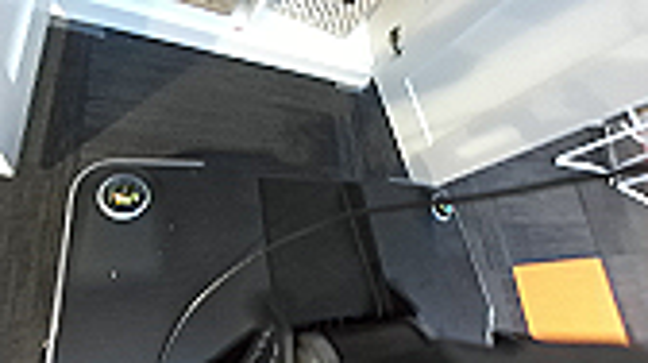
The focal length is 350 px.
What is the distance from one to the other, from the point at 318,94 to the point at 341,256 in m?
0.577

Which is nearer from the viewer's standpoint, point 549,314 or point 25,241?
point 25,241

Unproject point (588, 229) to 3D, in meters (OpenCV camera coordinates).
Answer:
(1.102, 0.158, 1.410)

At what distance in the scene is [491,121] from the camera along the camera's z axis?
74.7 centimetres

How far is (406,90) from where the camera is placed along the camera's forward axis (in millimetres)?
940

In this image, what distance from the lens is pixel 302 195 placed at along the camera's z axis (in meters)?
0.594

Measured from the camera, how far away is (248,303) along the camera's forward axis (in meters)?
0.426

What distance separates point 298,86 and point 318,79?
7.8cm

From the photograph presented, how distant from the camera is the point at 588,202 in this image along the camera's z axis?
1483mm

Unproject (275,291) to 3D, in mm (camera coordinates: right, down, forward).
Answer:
(-60, 138, 476)

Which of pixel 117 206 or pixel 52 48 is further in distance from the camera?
pixel 52 48

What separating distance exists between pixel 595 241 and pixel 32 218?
1830 millimetres

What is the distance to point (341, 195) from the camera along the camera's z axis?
63.4 centimetres

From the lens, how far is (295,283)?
49.7 cm

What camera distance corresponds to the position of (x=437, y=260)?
62.0cm

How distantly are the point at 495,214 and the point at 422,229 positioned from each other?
26.53 inches

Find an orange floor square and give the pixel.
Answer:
(568,299)

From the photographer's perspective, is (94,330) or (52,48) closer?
(94,330)
